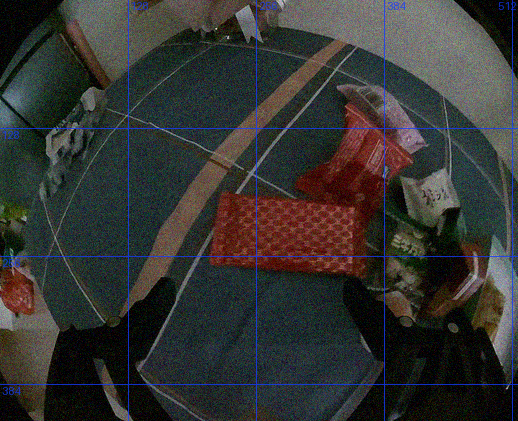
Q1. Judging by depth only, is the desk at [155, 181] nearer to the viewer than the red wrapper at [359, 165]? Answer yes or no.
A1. No

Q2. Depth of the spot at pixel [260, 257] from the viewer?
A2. Approximately 14 centimeters.

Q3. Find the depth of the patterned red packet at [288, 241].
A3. It's roughly 14 centimeters from the lens.

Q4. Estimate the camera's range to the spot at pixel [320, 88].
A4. The spot at pixel [320, 88] sits about 20 centimeters away.

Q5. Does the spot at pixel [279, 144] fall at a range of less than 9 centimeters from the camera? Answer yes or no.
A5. No

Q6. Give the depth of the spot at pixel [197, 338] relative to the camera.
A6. 14 centimeters, roughly.

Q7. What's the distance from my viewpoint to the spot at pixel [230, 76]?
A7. Approximately 22 centimeters.

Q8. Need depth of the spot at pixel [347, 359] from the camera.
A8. 12 centimeters or so.

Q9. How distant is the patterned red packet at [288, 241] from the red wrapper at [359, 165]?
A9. Just about 8 centimeters.

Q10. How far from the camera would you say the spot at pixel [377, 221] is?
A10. Maybe 15 centimeters.

